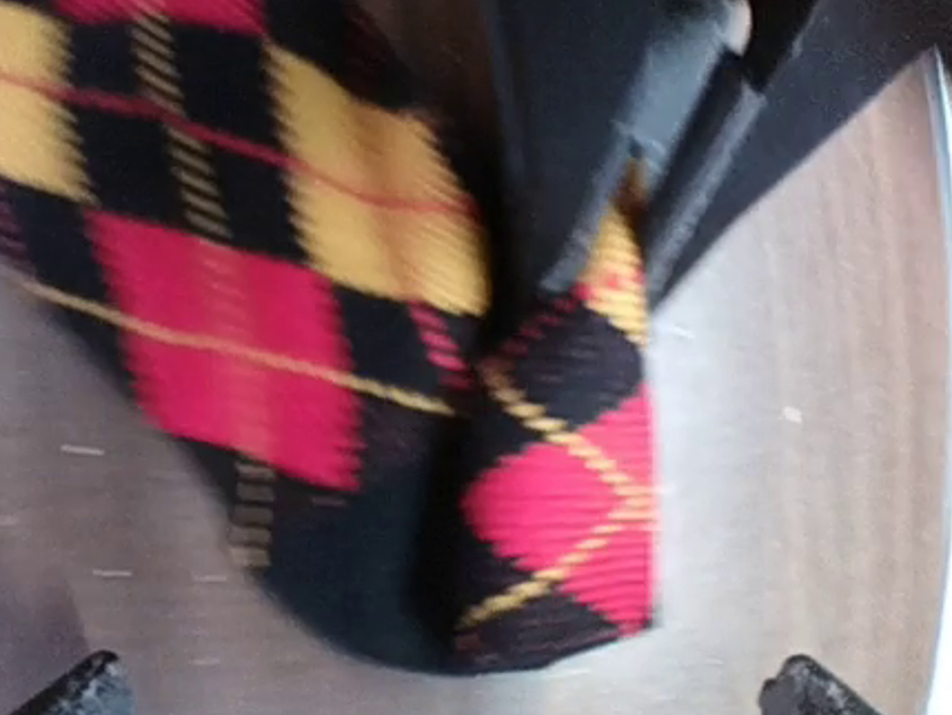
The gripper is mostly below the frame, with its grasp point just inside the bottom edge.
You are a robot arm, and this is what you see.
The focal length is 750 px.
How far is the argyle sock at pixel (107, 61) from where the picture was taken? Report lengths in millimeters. 112 mm
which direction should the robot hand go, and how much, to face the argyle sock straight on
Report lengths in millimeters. 58 mm to the left, then 80 mm up
